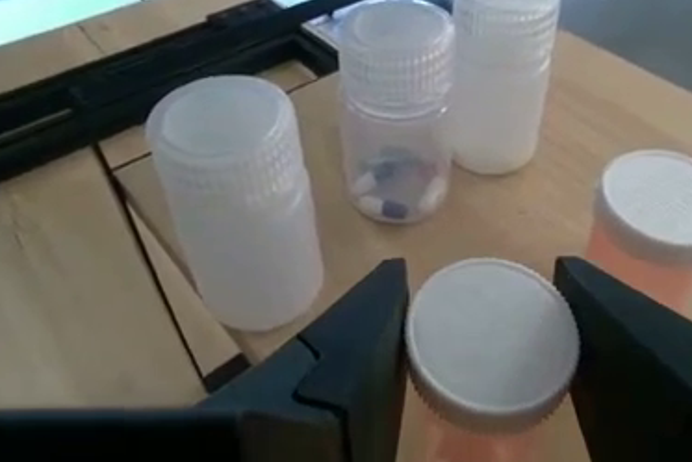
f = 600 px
Prompt: tool tip to the pink bottle at pixel column 666, row 203, distance please
A: 6.1 cm B: 3.7 cm
Response: B

Prompt: how far r the fingers from the white cap at pixel column 488, row 325
Response: 1.9 cm.

